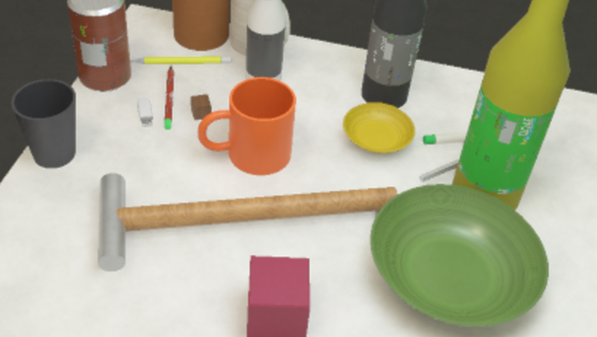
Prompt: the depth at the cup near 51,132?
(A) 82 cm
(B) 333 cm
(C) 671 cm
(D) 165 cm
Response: A

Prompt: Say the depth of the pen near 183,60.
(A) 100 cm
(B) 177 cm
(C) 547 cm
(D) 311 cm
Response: A

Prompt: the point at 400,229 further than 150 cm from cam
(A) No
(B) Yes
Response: A

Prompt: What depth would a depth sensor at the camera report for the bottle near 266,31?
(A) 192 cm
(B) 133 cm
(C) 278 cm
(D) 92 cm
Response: D

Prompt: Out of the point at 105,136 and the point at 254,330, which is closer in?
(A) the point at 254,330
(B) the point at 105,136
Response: A

